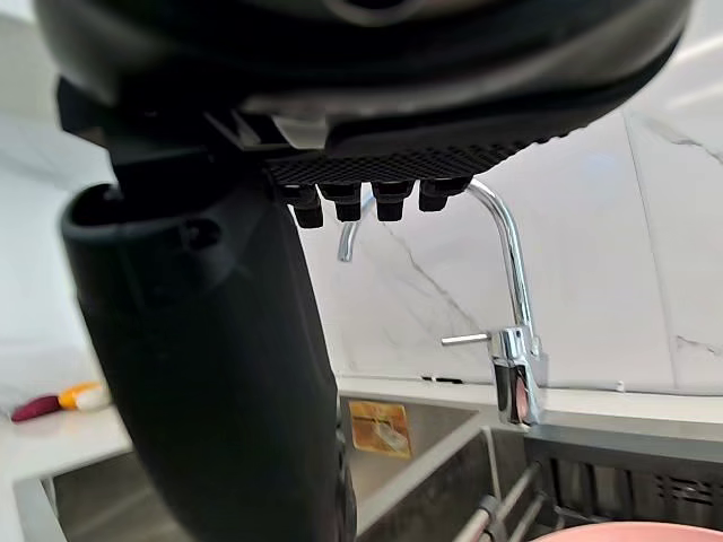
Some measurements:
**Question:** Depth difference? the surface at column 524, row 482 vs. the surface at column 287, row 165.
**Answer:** 10.0 in.

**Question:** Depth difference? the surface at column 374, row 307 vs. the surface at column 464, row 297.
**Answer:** 4.8 in.

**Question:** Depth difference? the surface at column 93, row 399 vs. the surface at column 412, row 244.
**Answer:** 7.3 in.

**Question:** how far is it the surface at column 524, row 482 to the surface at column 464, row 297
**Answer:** 10.8 in.

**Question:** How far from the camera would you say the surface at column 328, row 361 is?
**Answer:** 2.9 in.

